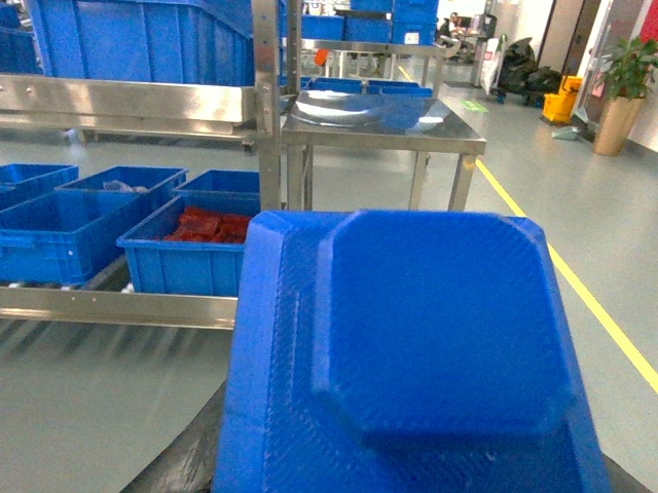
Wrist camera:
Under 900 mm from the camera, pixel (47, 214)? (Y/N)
N
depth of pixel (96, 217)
1498 mm
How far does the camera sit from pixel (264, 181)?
1087 mm
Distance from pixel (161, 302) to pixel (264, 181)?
440 mm
